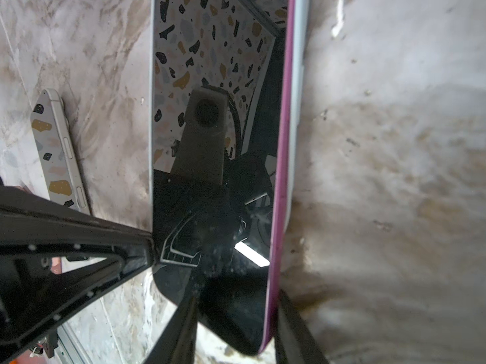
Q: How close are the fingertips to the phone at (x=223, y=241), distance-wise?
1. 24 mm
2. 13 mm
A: 1
